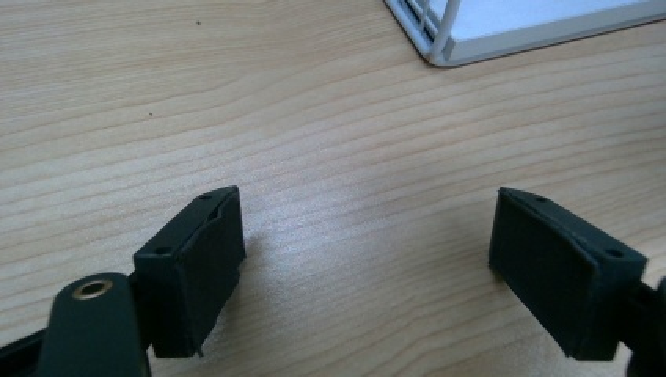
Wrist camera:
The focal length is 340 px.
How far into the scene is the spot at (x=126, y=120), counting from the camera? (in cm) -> 12.9
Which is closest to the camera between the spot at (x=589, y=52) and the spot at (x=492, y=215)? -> spot at (x=492, y=215)
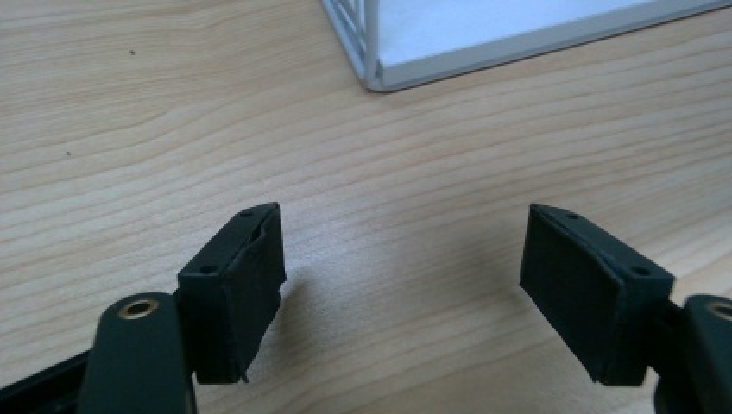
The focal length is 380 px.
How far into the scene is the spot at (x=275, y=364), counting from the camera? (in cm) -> 10.0
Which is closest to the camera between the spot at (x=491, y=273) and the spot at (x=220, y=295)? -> spot at (x=220, y=295)
